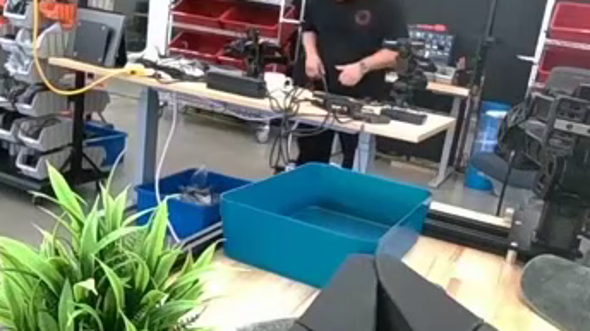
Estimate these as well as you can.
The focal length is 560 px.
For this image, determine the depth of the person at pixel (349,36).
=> about 2.36 metres
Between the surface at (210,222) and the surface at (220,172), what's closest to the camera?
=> the surface at (210,222)
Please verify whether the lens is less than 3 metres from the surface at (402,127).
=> yes
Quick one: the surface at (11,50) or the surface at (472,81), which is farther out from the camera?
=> the surface at (472,81)
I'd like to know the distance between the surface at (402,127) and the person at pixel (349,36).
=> about 0.52 metres
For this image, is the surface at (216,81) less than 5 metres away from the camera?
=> yes
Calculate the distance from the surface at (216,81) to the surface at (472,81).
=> about 1.96 metres
